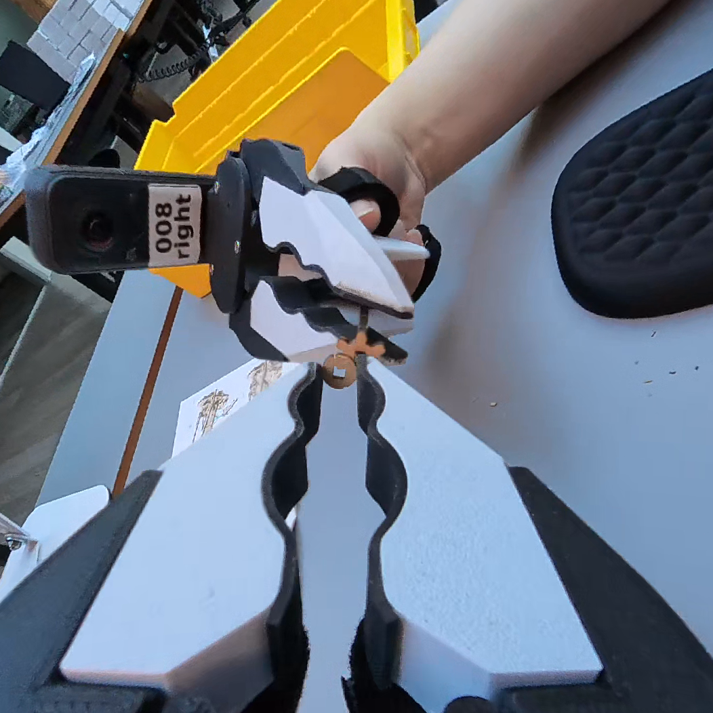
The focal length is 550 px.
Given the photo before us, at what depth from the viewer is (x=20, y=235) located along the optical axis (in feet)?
7.606

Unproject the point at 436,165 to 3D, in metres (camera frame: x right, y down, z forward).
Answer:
(0.048, -0.112, 0.348)

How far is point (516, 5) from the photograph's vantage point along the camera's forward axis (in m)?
0.330

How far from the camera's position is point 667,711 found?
0.187ft

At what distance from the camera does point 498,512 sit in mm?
84

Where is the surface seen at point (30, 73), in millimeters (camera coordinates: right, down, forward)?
(-2036, -1718, 3566)

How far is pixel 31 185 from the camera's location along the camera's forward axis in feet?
0.771

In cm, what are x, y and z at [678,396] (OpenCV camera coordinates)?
(13.2, 1.9, 22.7)

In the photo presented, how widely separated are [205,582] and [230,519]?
12mm

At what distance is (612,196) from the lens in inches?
11.18

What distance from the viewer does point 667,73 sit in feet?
1.085

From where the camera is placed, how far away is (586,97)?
36.3 centimetres

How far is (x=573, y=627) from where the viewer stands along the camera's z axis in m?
0.066

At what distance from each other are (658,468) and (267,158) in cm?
20.1
